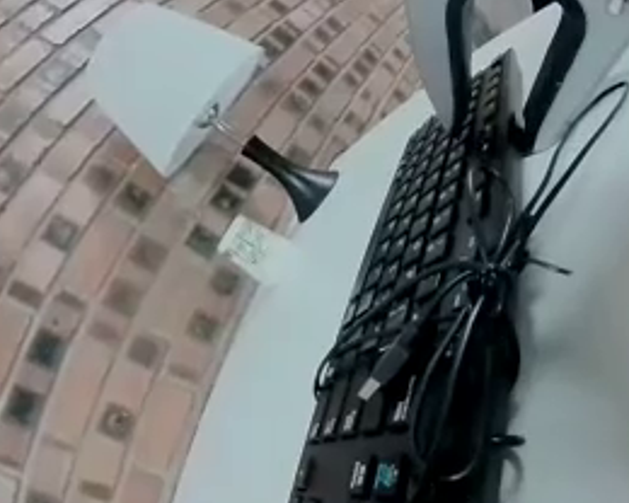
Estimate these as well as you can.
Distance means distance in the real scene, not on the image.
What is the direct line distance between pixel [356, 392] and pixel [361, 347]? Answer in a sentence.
The estimated distance from pixel [361, 347] to pixel [356, 392] is 0.9 in.
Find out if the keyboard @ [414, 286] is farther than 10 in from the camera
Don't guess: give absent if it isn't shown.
Nope.
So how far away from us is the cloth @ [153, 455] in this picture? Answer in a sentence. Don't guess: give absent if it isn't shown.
absent
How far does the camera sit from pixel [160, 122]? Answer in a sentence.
Relative to the camera, pixel [160, 122] sits at a depth of 18.6 in.
